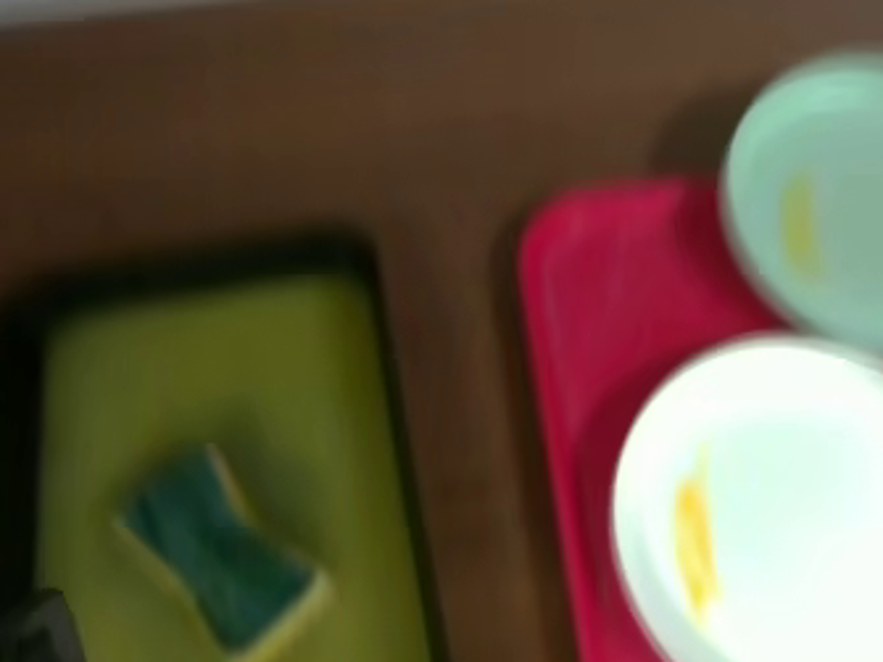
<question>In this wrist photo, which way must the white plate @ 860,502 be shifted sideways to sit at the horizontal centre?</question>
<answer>Left.</answer>
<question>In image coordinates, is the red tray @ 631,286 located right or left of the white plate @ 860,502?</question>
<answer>Left.</answer>
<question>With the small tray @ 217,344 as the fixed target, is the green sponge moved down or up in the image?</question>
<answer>Up.</answer>
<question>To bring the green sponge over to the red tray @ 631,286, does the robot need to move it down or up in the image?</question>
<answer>Up.</answer>
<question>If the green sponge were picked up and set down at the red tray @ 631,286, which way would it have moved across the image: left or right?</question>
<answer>Right.</answer>
